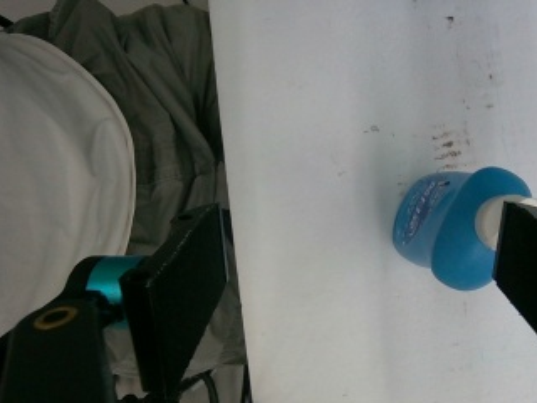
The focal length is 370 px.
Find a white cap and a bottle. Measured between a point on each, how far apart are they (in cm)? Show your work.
White cap: at (489, 214), depth ≈ 19.9 cm
Bottle: at (447, 222), depth ≈ 23.0 cm
Gap across the image ≈ 1.4 cm
Depth gap = 23.0 − 19.9 = 3.1 cm
Straight-line distance = √(gap across the image² + depth gap²) = √(1.4² + 3.1²) = 3.4 cm
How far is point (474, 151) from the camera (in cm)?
38.5
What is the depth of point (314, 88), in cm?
38.7
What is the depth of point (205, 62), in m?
0.428
